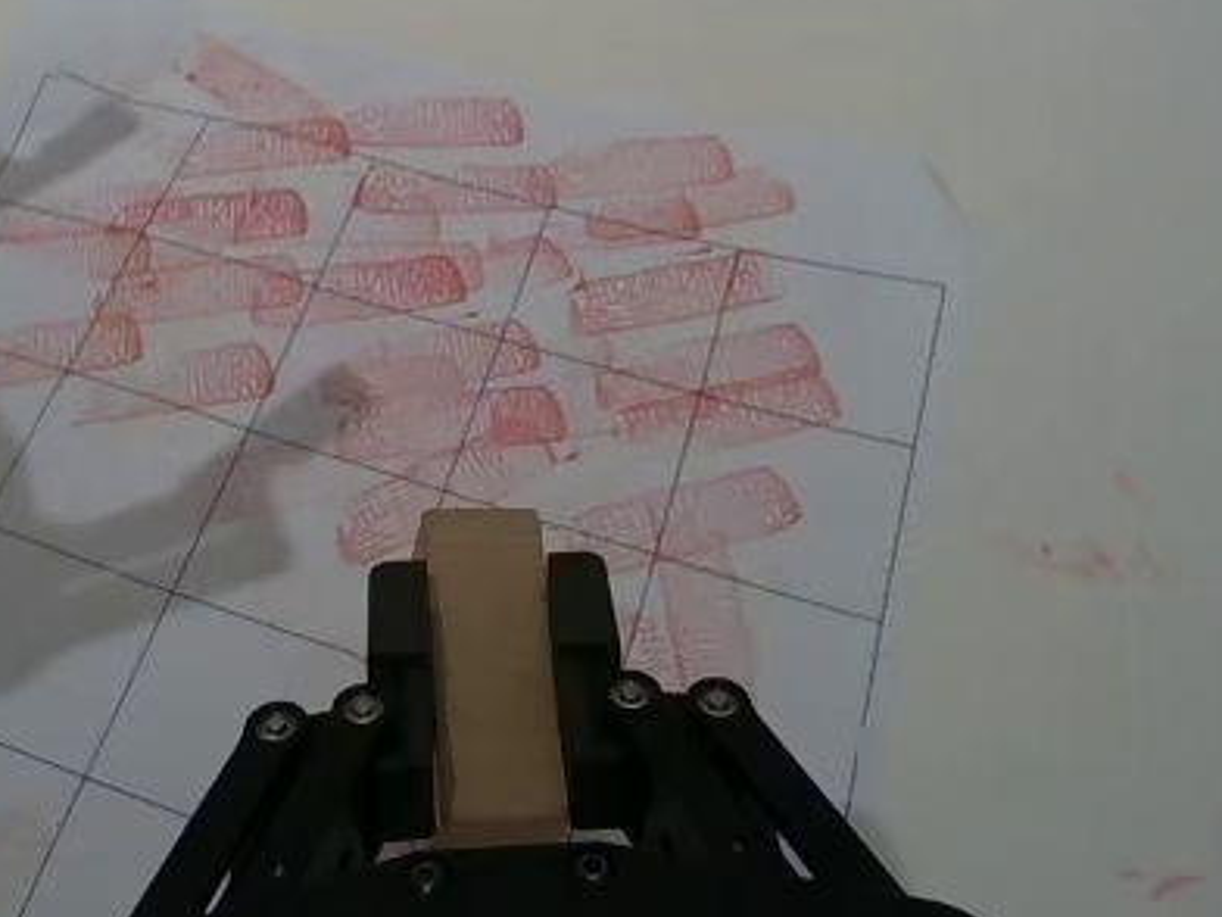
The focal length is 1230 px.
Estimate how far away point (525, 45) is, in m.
0.270
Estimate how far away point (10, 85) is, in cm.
27.9
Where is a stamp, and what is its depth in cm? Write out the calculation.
Location: (487, 731)
Endpoints: (436, 680), (551, 673)
Size in the image = sqrt((551 - 436)^2 + (680 - 673)^2) = 115 px
Real size: about 1.4 cm
Distance = focal length * real size / size in the image = 1230 * 1.4 / 115 = 15.0 cm
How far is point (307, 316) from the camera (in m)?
0.248
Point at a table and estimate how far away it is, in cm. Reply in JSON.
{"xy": [1207, 92], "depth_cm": 24.8}
